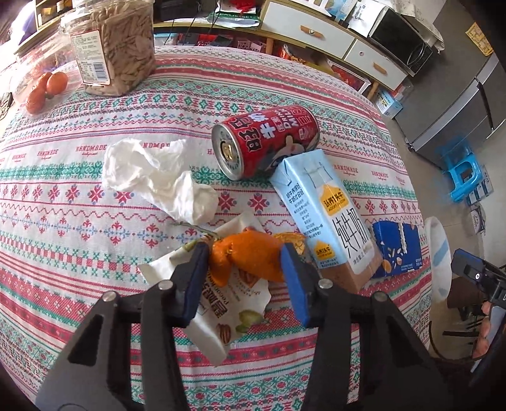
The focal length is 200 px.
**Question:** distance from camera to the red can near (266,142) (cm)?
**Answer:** 13.5 cm or so.

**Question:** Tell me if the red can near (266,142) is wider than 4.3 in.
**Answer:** no

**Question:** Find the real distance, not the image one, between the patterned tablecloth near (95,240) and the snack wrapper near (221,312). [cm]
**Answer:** My estimate is 10.8 cm.

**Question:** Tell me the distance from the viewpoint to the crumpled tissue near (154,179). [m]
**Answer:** About 0.113 m.

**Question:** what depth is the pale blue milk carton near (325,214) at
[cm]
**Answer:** Around 13.0 cm.

